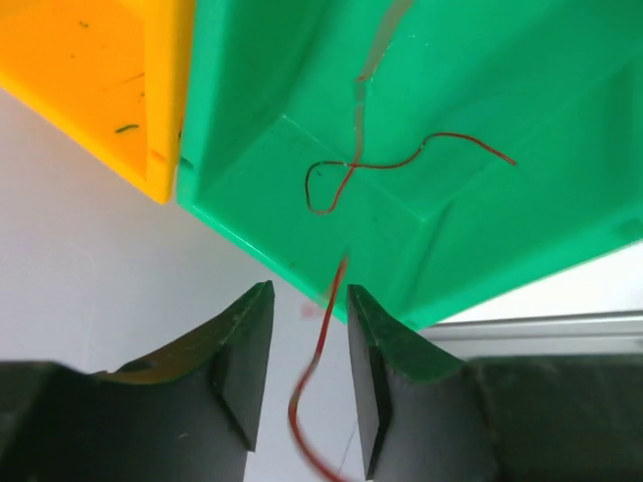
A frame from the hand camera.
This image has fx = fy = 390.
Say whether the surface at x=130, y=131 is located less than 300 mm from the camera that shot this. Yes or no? Yes.
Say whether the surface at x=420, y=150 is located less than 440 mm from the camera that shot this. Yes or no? Yes.
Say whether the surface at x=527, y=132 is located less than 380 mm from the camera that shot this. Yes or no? Yes.
